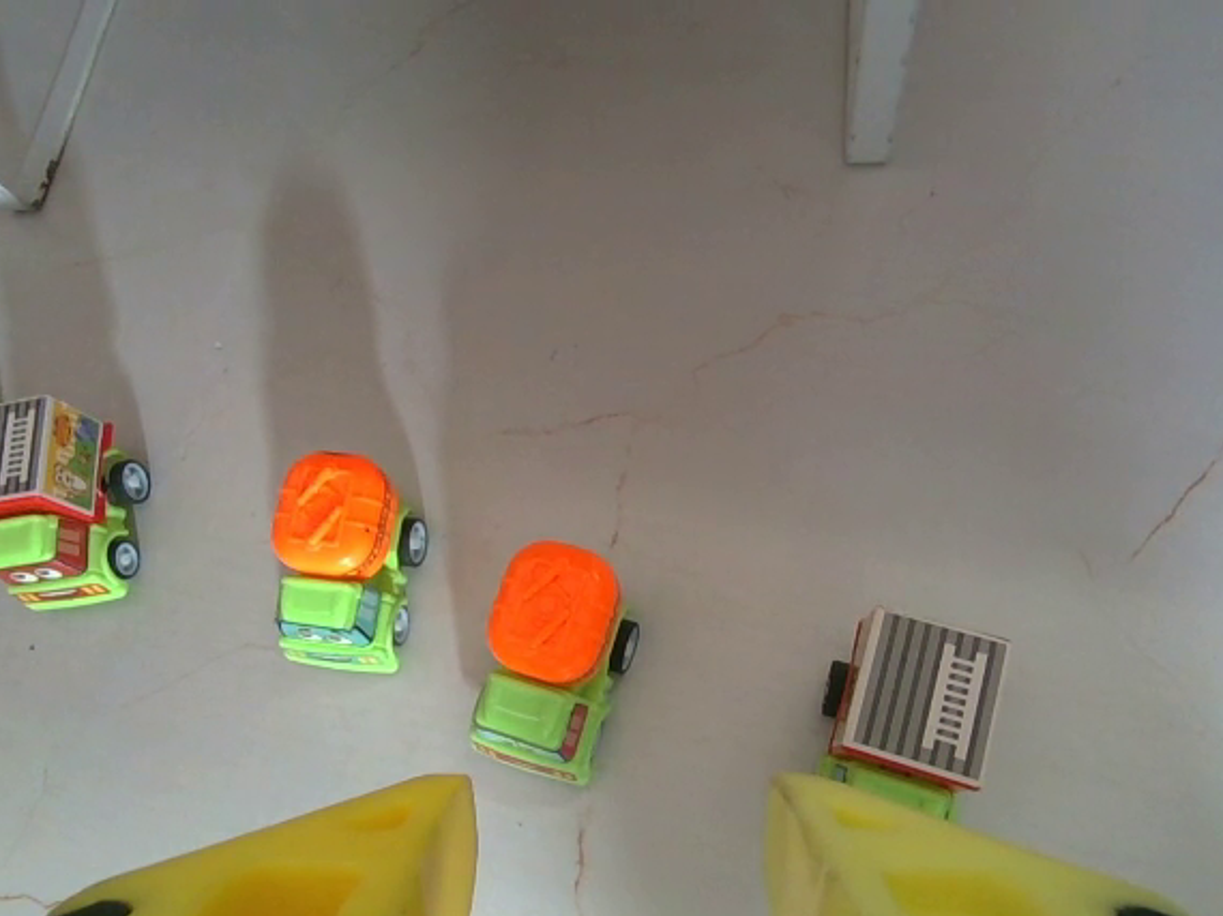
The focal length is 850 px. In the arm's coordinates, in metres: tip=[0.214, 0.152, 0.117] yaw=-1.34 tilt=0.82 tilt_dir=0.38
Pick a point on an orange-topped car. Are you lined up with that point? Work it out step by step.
Orange-topped car: at (563, 633)
Spot straight below the gripper: (691, 815)
Offset right in the image ≈ -0.023 m
Offset up in the image ≈ 0.036 m
Image right, in the arm's axes = (cos(yaw), sin(yaw)) = (cos(-1.34), sin(-1.34)) = (0.229, -0.973)
Image up, in the arm's axes = (-sin(yaw), cos(yaw)) = (0.973, 0.229)
Move = offset right × image right + offset up × image up = -0.023 × (0.229, -0.973) + 0.036 × (0.973, 0.229) = (0.030, 0.031) m
New position = tip + move = (0.214, 0.152) + (0.030, 0.031) = (0.244, 0.183) m
Length of the move = √(0.030² + 0.031²) = 0.043 m
Lined up (within 0.02 m)? 0.043 ≥ 0.02, so no
